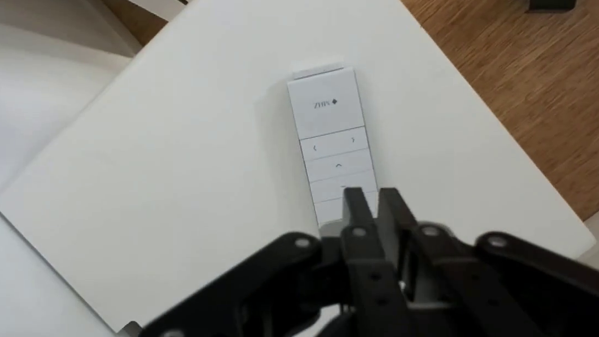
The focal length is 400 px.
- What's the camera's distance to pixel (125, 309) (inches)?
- Approx. 11.7 inches.
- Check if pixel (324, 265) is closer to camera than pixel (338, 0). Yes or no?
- Yes.
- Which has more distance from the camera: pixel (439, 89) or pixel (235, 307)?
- Pixel (439, 89).
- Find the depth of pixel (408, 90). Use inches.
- Approx. 10.1 inches.
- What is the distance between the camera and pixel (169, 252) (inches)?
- Approx. 11.3 inches.
